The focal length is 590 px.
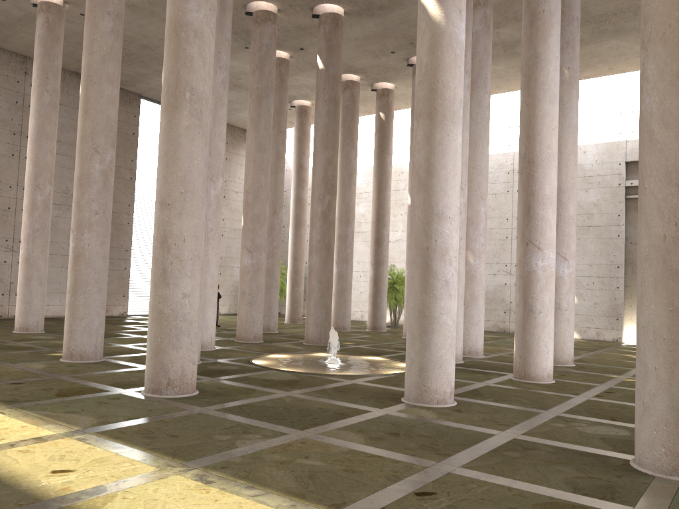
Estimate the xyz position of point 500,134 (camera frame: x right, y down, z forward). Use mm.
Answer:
(7433, -5533, 27183)

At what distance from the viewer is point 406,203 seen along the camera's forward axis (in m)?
29.9

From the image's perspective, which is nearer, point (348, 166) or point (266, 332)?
point (266, 332)

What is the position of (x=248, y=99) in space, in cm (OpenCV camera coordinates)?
(-282, -483, 1834)

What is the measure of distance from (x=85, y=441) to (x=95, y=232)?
696 cm

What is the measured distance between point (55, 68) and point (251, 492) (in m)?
17.5

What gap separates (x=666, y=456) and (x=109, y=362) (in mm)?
10442

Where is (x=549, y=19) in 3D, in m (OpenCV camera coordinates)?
(4.44, -4.97, 12.44)

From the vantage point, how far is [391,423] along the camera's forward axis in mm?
7886

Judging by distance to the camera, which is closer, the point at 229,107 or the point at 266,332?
the point at 266,332

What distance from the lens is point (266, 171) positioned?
18.1m

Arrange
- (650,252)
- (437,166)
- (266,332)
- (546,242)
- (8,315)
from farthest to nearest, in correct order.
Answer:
1. (8,315)
2. (266,332)
3. (546,242)
4. (437,166)
5. (650,252)

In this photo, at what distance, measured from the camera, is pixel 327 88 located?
18131 mm

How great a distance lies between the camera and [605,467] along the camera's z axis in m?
6.24

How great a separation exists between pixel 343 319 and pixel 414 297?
1443 cm

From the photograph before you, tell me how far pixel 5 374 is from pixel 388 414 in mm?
6884

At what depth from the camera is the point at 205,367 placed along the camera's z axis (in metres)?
12.3

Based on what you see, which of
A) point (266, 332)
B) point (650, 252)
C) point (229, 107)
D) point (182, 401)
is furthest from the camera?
point (229, 107)

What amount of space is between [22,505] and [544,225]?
34.4ft

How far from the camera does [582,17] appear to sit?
60.2 feet

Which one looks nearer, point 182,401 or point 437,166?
point 182,401

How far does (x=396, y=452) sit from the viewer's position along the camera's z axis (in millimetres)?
6493

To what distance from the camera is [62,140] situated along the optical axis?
81.4 ft
